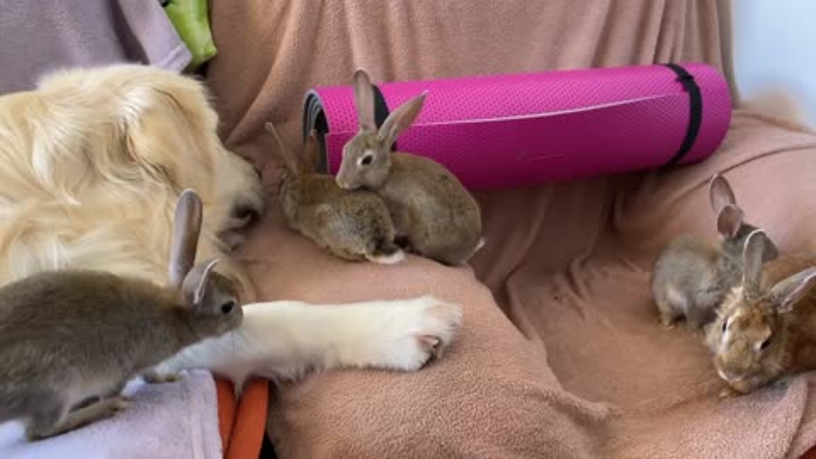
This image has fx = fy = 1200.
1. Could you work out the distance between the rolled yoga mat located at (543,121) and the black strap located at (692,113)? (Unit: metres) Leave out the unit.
0.24
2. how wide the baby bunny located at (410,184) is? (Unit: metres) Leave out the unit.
0.08
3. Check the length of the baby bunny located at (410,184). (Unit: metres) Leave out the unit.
0.27
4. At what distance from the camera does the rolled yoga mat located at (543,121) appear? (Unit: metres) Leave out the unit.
1.59
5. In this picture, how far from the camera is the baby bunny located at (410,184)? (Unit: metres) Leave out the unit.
1.46
